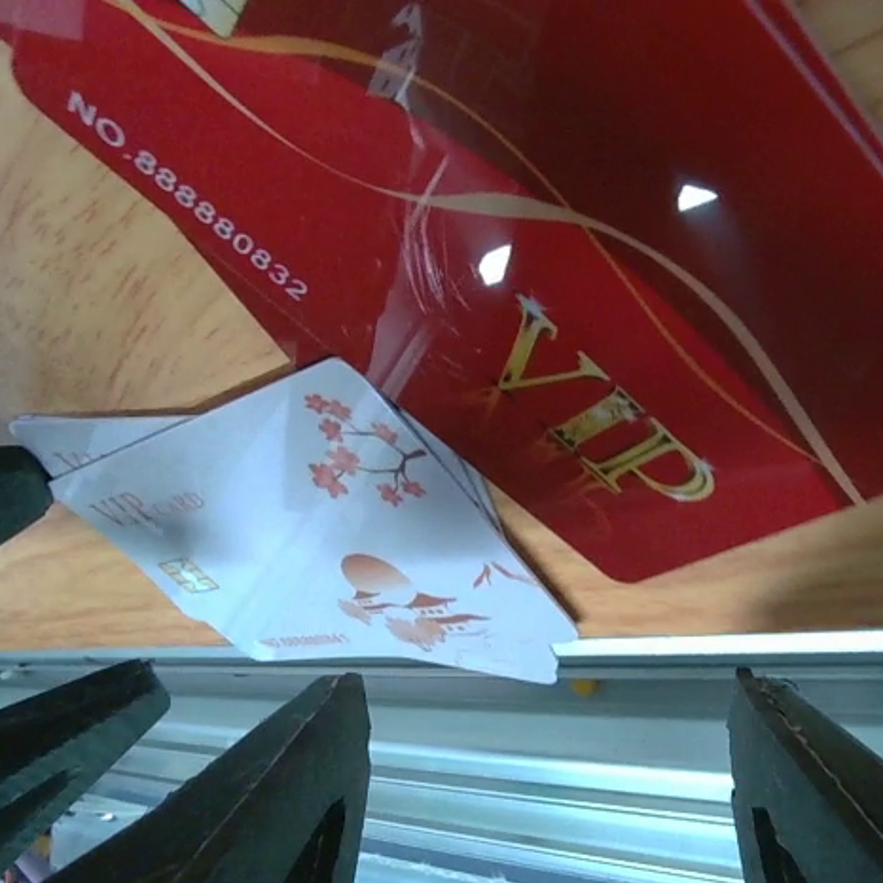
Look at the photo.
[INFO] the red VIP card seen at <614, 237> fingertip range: 61 mm
